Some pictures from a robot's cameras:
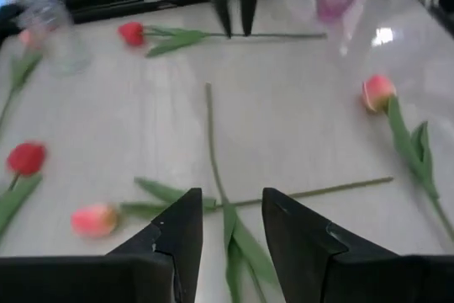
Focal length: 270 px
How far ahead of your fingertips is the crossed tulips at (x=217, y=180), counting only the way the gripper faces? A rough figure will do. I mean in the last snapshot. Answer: Approximately 178mm.
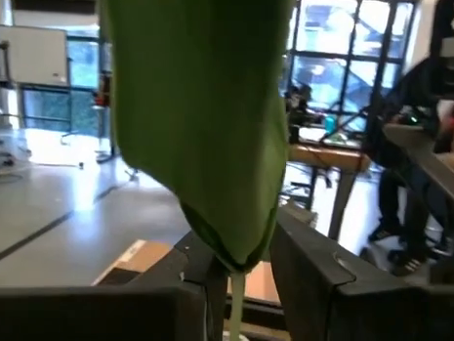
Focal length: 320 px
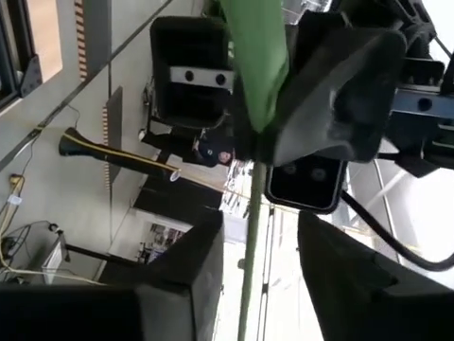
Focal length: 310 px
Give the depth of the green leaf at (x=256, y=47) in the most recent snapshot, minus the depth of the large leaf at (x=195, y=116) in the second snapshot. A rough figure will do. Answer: 30mm.
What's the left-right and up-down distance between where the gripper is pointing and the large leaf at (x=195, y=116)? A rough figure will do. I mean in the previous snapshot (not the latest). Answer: Left: 14mm, then up: 44mm.
